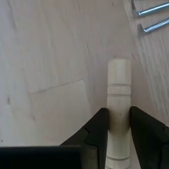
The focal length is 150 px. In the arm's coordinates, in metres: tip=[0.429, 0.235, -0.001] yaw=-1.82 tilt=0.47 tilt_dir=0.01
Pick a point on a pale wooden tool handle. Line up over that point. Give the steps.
Pale wooden tool handle: at (118, 101)
Spot straight below the gripper: (117, 112)
Gap right in the picture ≈ 0.002 m
Gap up in the picture ≈ 0.008 m
Picture right, in the arm's axes = (cos(yaw), sin(yaw)) = (cos(-1.82), sin(-1.82)) = (-0.247, -0.969)
Picture up, in the arm's axes = (-sin(yaw), cos(yaw)) = (0.969, -0.247)
Move = gap right × picture right + gap up × picture up = 0.002 × (-0.247, -0.969) + 0.008 × (0.969, -0.247) = (0.007, -0.004) m
Target = tip + move = (0.429, 0.235) + (0.007, -0.004) = (0.436, 0.231) m
Length of the move = √(0.007² + (-0.004)²) = 0.008 m
Lined up to begin with (within 0.02 m)? 0.008 < 0.02, so yes
